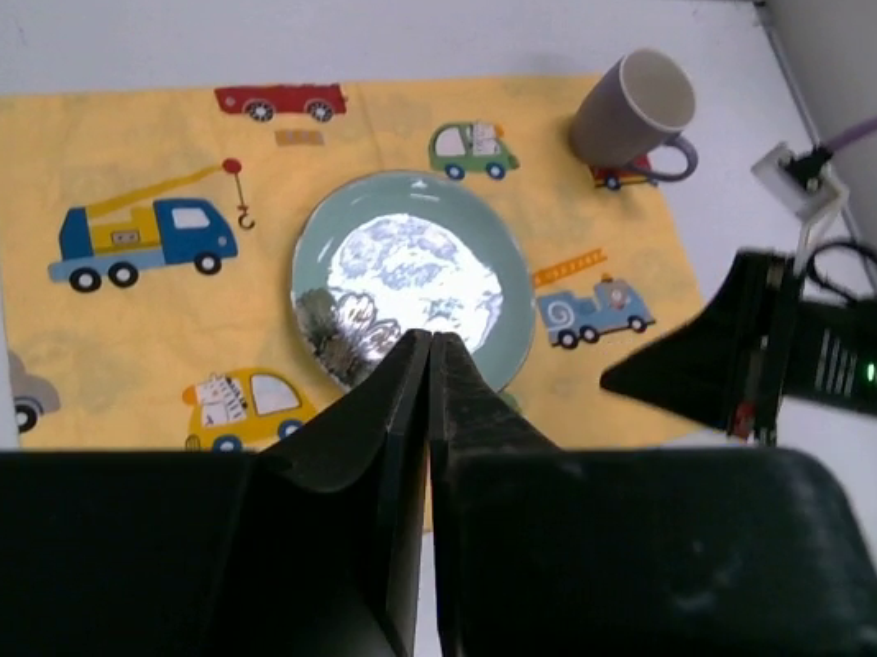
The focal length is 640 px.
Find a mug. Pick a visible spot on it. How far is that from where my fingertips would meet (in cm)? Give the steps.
Where the fingertips would meet: at (429, 342), depth: about 14.9 cm
Mug: at (634, 112), depth: about 53.4 cm
Forward = object depth - fingertip depth = 53.4 - 14.9 = 38.5 cm
Right of the fingertips: about 15.6 cm
Down from the fingertips: about -14.9 cm
Distance = sqrt(forward^2 + right^2 + down^2) = sqrt(38.5^2 + 15.6^2 + (-14.9)^2) = 44.1 cm
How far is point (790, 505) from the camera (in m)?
0.032
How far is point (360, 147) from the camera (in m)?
0.533
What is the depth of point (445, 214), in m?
0.536
